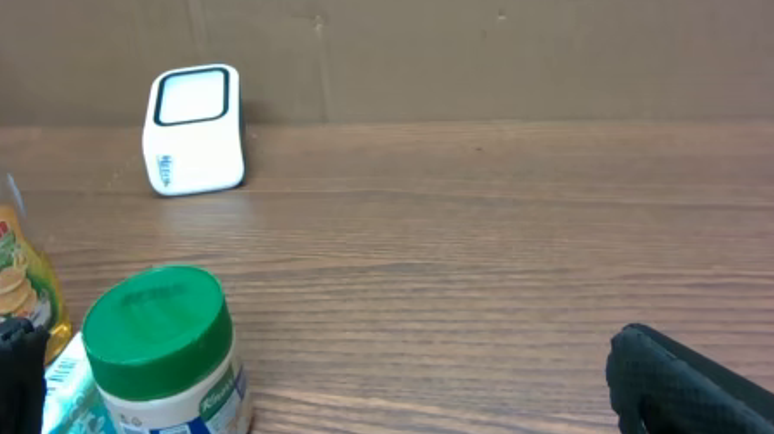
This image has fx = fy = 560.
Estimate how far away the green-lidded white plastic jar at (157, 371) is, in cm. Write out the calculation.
True size ≈ 6.0 cm
Edge pixels: (99, 387), (235, 351)
Apparent size = √((235 - 99)² + (387 - 351)²) = 141 px
Distance from the camera = focal length · true size / apparent size = 560 · 6.0 / 141 = 23.8 cm
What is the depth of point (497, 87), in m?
0.602
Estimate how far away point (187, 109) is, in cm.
53.8
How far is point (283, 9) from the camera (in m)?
0.611
